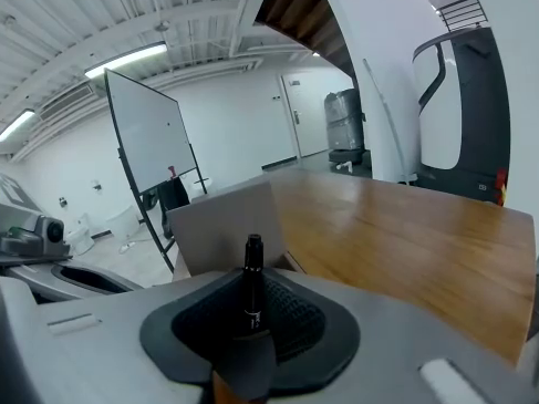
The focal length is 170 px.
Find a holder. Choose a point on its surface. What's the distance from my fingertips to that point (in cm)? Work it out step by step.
Where the fingertips would meet: at (243, 260), depth ≈ 10.7 cm
Holder: at (225, 219), depth ≈ 11.9 cm
Ahead = object depth − fingertip depth = 11.9 − 10.7 = 1.2 cm
Right of the fingertips ≈ -1.4 cm
Down from the fingertips ≈ -2.6 cm
Total distance = √(ahead² + right² + down²) = √(1.2² + (-1.4)² + (-2.6)²) = 3.2 cm
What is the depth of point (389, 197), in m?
0.336
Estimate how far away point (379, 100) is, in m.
0.857
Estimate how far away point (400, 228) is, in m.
0.230
